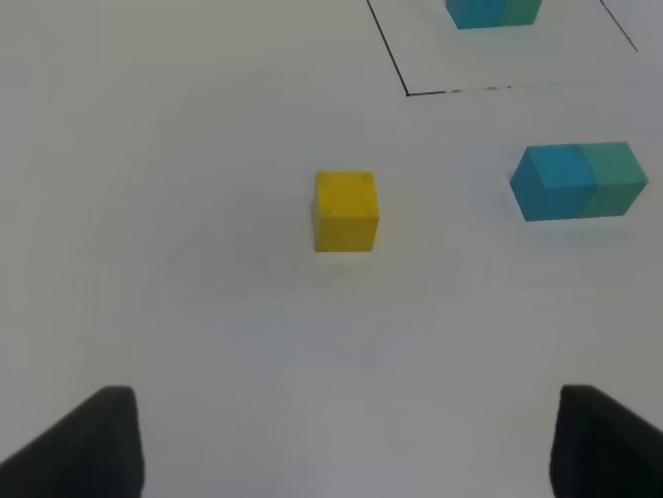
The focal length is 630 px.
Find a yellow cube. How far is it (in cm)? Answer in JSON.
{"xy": [346, 213], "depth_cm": 41.2}
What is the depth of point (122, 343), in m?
0.389
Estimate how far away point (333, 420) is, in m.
0.369
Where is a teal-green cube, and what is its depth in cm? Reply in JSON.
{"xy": [623, 181], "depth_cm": 45.2}
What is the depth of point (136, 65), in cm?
54.6
